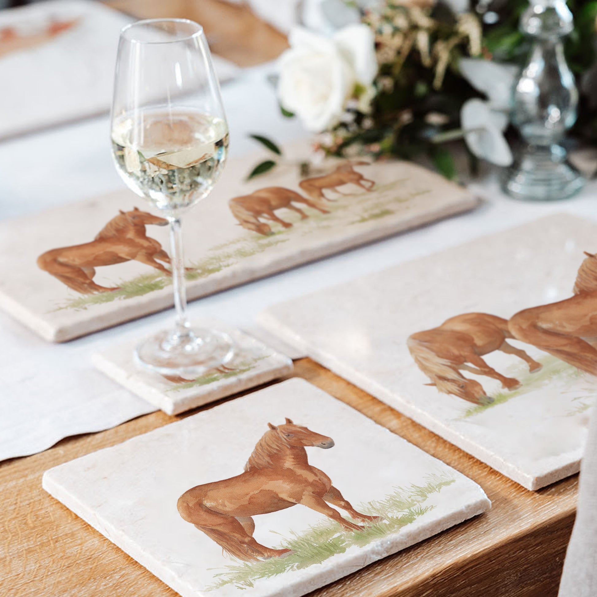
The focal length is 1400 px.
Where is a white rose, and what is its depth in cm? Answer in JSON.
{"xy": [325, 73], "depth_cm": 113.3}
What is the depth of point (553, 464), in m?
0.774
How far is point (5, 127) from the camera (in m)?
1.302
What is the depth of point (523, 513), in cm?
75.9
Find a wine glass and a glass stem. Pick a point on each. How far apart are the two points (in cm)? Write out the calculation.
Wine glass: at (171, 162), depth ≈ 81.5 cm
Glass stem: at (179, 283), depth ≈ 87.7 cm
Gap in the image plane ≈ 7.0 cm
Depth gap = 87.7 − 81.5 = 6.2 cm
Straight-line distance = √(gap in the image plane² + depth gap²) = √(7.0² + 6.2²) = 9.4 cm
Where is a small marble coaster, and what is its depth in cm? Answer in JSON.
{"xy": [198, 388], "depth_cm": 84.9}
